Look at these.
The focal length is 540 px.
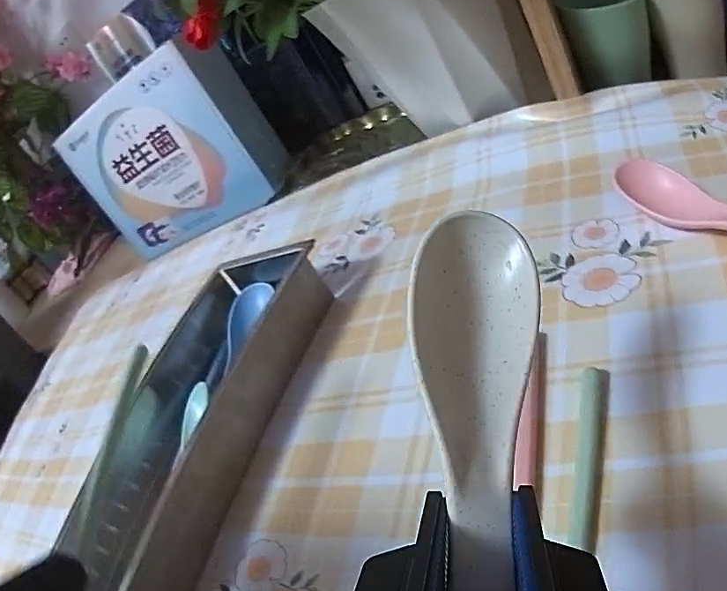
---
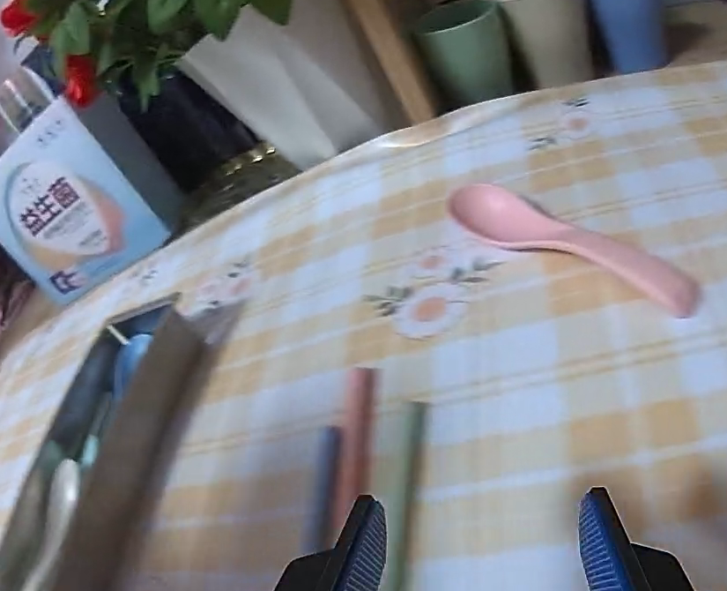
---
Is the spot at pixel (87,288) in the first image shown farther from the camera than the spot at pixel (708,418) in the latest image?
Yes.
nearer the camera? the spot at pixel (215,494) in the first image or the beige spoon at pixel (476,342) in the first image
beige spoon at pixel (476,342) in the first image
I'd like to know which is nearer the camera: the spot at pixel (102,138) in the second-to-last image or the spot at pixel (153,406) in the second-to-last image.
spot at pixel (153,406) in the second-to-last image
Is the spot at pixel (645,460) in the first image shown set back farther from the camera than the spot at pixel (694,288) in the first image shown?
No.
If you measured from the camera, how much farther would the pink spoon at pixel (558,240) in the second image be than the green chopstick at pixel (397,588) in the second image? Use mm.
67
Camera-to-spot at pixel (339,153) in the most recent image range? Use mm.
462
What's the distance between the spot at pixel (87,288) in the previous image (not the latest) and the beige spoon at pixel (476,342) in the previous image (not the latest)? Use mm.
947
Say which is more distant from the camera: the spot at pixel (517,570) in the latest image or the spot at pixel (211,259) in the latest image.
spot at pixel (211,259) in the latest image
